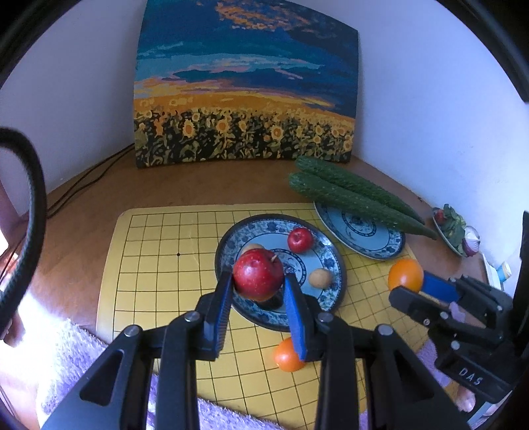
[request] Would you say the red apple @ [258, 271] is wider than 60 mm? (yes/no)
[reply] No
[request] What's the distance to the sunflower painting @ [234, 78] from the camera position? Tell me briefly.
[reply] Looks like 296 mm.
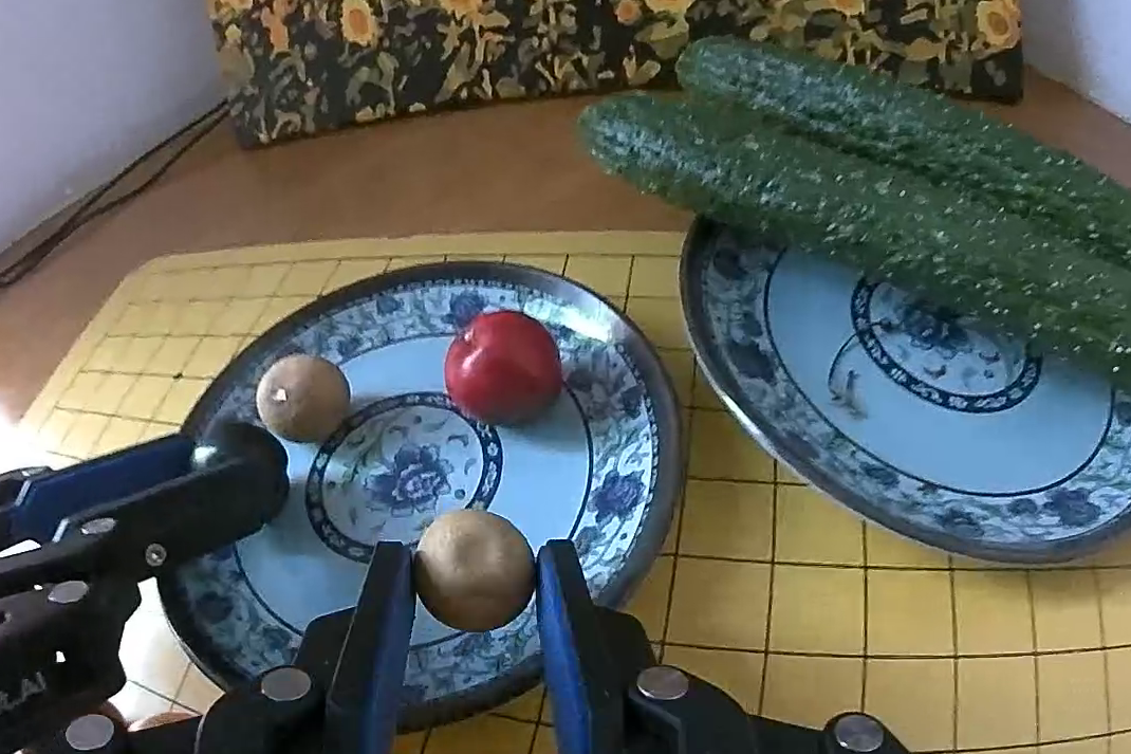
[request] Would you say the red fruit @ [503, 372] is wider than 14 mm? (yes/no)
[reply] Yes
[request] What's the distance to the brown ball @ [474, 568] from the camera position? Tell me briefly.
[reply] Looks like 105 mm.
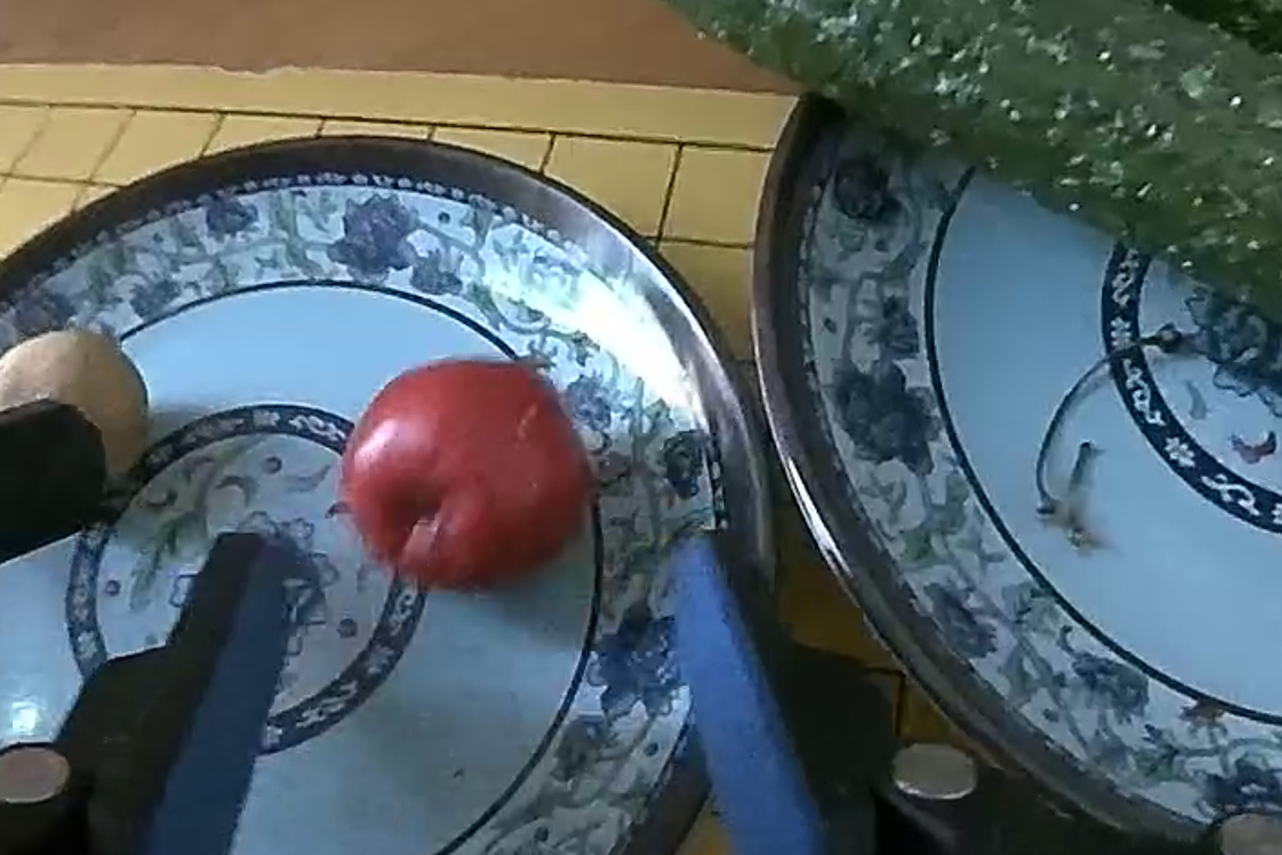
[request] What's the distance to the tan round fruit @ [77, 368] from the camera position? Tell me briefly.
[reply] Looks like 159 mm.
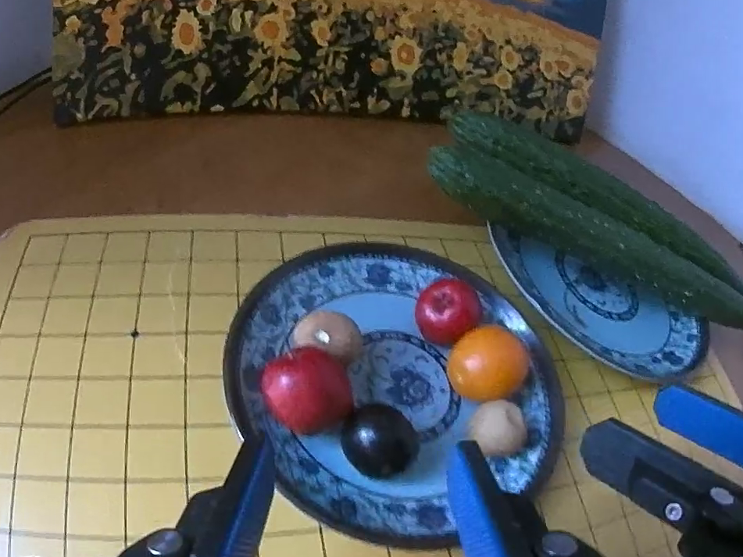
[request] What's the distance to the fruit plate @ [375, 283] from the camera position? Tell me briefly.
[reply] Looks like 235 mm.
